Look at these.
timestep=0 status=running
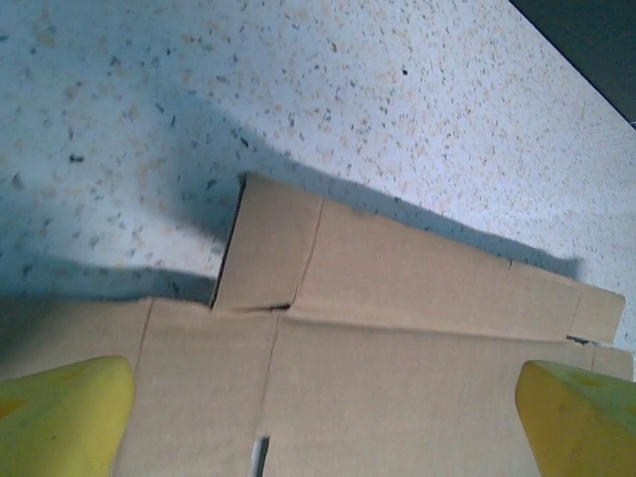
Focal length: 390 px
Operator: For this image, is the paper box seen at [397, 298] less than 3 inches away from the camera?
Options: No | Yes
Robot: No
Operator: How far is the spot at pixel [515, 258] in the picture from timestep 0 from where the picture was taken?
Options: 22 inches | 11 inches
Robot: 11 inches
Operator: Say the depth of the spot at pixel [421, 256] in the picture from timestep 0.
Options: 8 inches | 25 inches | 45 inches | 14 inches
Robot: 8 inches
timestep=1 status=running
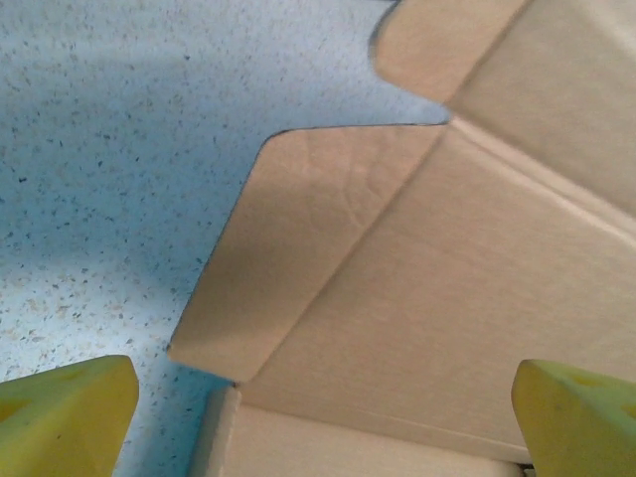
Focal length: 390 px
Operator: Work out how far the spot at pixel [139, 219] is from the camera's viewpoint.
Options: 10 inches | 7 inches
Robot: 10 inches
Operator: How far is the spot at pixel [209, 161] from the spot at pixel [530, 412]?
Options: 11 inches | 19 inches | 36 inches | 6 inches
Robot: 11 inches
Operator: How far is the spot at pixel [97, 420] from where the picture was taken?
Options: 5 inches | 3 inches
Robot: 3 inches
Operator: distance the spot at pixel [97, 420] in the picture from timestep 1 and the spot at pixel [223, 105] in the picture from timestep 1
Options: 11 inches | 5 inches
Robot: 11 inches
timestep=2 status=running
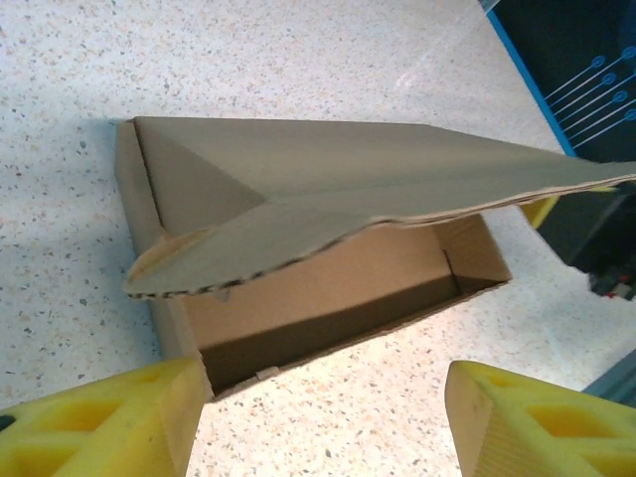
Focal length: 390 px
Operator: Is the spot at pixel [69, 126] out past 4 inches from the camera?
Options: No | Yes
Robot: Yes
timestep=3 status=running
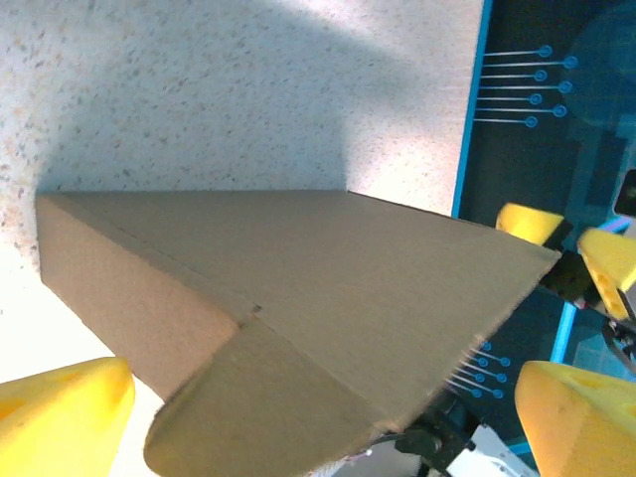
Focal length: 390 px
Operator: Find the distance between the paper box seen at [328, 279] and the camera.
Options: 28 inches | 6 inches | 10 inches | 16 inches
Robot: 6 inches
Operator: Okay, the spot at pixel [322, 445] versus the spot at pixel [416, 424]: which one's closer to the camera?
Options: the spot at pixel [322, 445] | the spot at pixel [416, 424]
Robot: the spot at pixel [322, 445]
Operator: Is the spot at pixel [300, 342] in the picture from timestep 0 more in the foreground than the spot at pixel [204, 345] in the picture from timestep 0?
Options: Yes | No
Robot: No
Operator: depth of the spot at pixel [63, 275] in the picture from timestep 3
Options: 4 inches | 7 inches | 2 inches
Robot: 7 inches
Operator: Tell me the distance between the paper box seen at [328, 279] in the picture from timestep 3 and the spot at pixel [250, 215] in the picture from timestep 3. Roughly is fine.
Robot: 4 inches
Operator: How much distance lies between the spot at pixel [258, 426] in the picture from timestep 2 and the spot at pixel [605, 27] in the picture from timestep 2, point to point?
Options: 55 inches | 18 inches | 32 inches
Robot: 32 inches
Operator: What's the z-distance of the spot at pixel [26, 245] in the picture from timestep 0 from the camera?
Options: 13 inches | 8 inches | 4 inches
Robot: 4 inches
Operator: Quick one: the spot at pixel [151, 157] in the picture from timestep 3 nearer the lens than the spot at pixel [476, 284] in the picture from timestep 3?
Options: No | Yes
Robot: No
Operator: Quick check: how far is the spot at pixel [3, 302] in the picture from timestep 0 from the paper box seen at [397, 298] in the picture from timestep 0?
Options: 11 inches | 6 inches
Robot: 6 inches
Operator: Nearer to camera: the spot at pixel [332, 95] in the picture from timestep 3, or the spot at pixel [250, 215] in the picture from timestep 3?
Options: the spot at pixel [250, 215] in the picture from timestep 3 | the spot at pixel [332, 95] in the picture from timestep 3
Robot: the spot at pixel [250, 215] in the picture from timestep 3
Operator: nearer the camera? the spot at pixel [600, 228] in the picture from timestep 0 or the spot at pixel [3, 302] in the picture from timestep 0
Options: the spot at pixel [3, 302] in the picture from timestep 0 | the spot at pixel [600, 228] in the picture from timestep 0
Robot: the spot at pixel [3, 302] in the picture from timestep 0
